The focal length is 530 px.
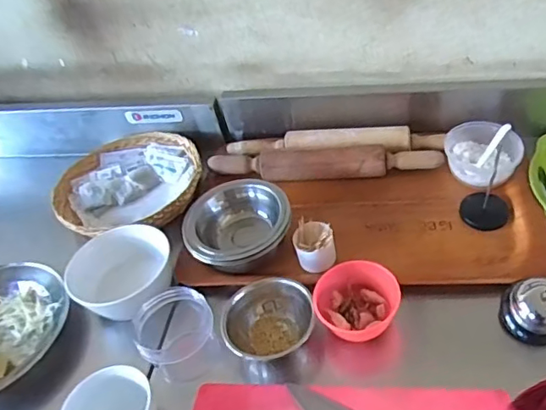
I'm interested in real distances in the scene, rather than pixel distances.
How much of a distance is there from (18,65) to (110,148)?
9.21 inches

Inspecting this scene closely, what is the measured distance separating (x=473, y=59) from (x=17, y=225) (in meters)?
1.00

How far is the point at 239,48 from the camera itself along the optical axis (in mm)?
893

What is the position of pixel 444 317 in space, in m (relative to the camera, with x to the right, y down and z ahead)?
(0.438, 0.287, 1.312)

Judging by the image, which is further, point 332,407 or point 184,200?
point 184,200

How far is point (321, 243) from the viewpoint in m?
0.71

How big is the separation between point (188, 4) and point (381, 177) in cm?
40.9

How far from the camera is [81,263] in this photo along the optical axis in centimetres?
77.9

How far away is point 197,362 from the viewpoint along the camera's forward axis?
0.69 metres

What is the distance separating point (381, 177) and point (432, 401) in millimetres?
361

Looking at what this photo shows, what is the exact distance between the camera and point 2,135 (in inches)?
42.74

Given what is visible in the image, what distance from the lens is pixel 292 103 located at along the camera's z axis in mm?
893

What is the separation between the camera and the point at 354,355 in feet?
2.21

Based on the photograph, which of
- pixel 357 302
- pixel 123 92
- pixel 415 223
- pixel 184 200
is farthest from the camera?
pixel 123 92

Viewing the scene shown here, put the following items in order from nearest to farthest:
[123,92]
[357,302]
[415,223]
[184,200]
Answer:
[357,302] → [415,223] → [184,200] → [123,92]

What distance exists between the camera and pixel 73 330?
76.6 centimetres

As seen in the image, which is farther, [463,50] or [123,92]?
[123,92]

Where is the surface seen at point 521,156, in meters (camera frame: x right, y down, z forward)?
(0.375, -0.073, 0.759)

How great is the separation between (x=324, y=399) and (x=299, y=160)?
37.1 cm

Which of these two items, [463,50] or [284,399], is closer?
[284,399]

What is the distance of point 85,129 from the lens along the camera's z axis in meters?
1.02

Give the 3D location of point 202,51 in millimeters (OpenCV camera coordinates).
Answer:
(-115, -259, 913)

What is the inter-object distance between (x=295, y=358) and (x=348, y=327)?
0.291ft
